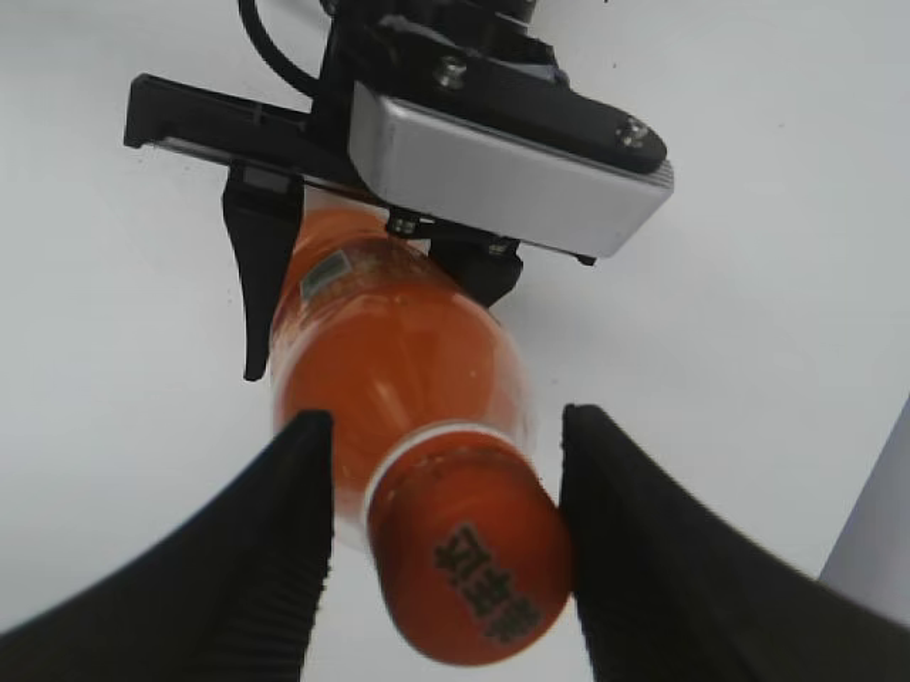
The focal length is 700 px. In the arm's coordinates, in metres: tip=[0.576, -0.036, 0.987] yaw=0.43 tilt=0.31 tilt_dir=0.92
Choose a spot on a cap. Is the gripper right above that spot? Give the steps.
Cap: at (478, 561)
Spot straight below the gripper: (451, 460)
Gap right in the image ≈ -0.006 m, after correcting for the viewing angle (in raw pixels, the point is right of the landing spot)
Gap up in the image ≈ 0.003 m
Image right, in the arm's axes = (cos(yaw), sin(yaw)) = (cos(0.43), sin(0.43)) = (0.909, 0.417)
Image up, in the arm's axes = (-sin(yaw), cos(yaw)) = (-0.417, 0.909)
Move = gap right × image right + gap up × image up = -0.006 × (0.909, 0.417) + 0.003 × (-0.417, 0.909) = (-0.007, 0.000) m
Goal = tip + move = (0.576, -0.036) + (-0.007, 0.000) = (0.569, -0.036) m
Distance to move = √((-0.007)² + 0.000²) = 0.007 m
Lined up (within 0.02 m)? 0.007 < 0.02, so yes
